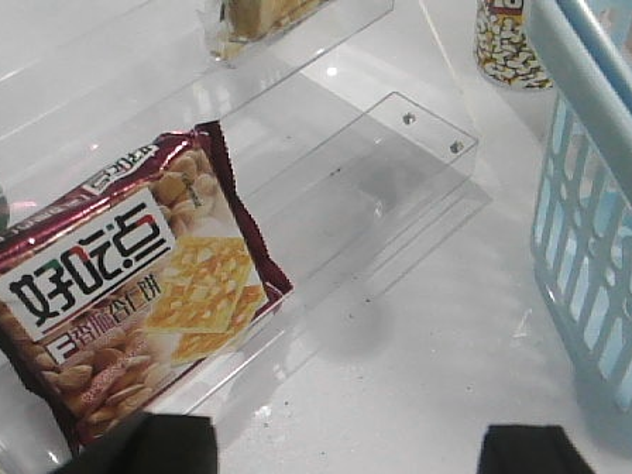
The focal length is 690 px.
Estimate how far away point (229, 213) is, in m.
0.36
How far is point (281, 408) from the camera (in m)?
0.39
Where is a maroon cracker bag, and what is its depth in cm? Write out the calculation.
Location: (123, 282)
Edges: (12, 360), (243, 206)
Size in pixels = sqrt((243 - 12)**2 + (360 - 206)**2) = 278 px
True size ~ 13.4 cm
Distance = focal length * true size / size in pixels = 690 * 13.4 / 278 = 33.3 cm
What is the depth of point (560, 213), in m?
0.37
